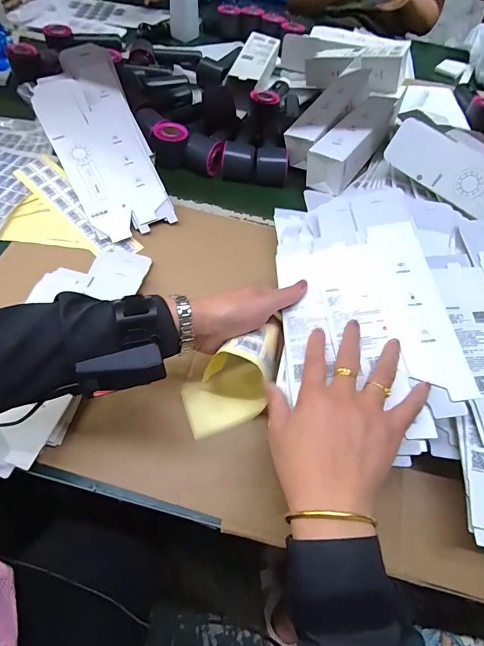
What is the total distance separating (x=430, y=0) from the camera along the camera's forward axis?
1088 mm

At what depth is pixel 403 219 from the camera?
1.452 ft

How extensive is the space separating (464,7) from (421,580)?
2516mm

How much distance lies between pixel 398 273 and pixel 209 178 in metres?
0.397

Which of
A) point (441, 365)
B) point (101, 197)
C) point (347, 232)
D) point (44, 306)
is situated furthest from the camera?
point (101, 197)

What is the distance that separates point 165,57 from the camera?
0.804m

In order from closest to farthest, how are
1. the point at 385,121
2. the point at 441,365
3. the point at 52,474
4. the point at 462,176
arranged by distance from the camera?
the point at 441,365 < the point at 52,474 < the point at 462,176 < the point at 385,121

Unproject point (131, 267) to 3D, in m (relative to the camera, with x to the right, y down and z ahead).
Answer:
(-0.155, -0.078, 0.521)

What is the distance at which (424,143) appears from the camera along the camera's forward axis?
0.511 metres

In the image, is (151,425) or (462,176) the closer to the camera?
(151,425)

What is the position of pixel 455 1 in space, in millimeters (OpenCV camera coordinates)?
(1045, -1573, 1815)

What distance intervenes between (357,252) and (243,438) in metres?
0.249

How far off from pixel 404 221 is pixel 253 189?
310mm

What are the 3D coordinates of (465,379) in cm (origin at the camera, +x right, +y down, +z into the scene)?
(20.9, 5.3, 34.8)

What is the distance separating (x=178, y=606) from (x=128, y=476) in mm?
734

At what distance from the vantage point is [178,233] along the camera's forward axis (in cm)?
56.3

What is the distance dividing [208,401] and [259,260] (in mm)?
211

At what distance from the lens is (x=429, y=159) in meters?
0.515

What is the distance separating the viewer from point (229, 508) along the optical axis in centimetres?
38.5

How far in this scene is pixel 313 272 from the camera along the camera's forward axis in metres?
0.425

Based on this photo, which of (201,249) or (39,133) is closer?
(201,249)

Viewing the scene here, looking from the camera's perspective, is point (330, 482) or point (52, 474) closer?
point (330, 482)

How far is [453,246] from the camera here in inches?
18.95
